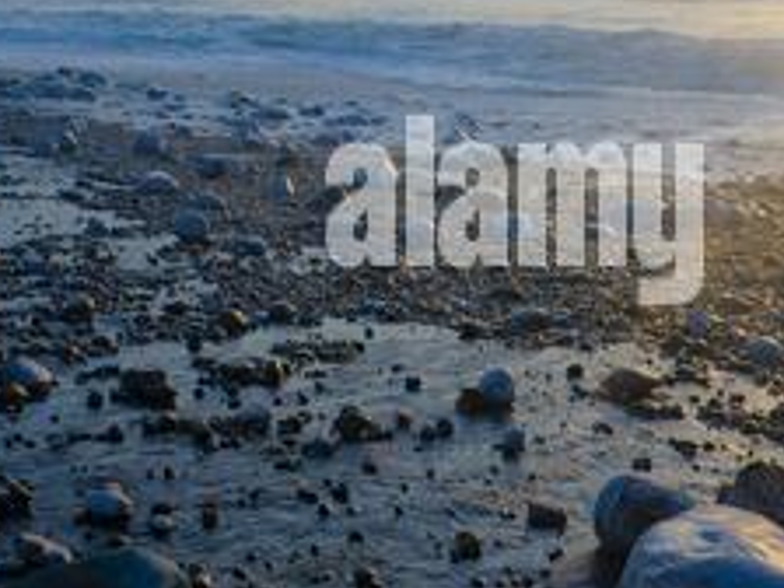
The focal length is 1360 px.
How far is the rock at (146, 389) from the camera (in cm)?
665.8
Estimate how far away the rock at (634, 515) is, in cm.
502.7
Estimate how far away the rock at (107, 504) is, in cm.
525.4
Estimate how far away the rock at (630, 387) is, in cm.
707.8
